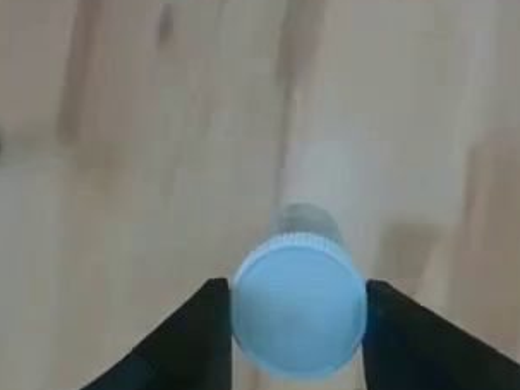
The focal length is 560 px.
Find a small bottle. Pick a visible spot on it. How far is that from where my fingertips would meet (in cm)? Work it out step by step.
Where the fingertips would meet: pixel (298, 305), depth ≈ 11.0 cm
Small bottle: pixel (297, 306), depth ≈ 10.0 cm
Forward = object depth - fingertip depth = 10.0 - 11.0 = -1.0 cm
Right of the fingertips ≈ -0.1 cm
Down from the fingertips ≈ -0.1 cm
Distance = √(forward² + right² + down²) = √((-1.0)² + (-0.1)² + (-0.1)²) = 1.0 cm
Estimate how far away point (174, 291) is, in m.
0.287
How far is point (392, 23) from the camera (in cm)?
30.2
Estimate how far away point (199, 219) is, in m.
0.289
